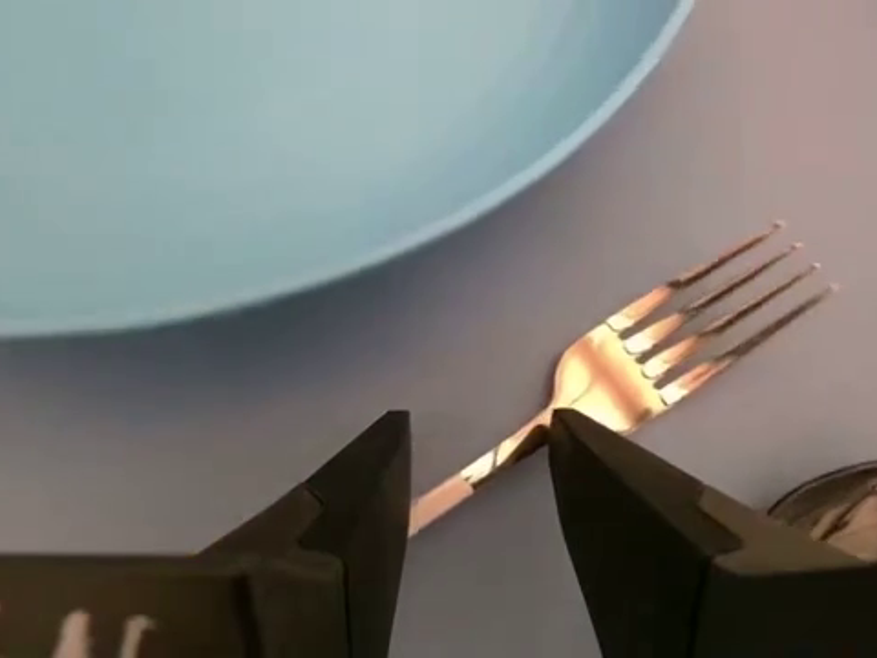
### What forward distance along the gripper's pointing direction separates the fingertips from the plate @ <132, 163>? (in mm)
23 mm

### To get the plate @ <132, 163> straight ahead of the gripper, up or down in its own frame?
up

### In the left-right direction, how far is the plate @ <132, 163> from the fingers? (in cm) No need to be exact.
left by 7 cm

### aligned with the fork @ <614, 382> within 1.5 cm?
nope

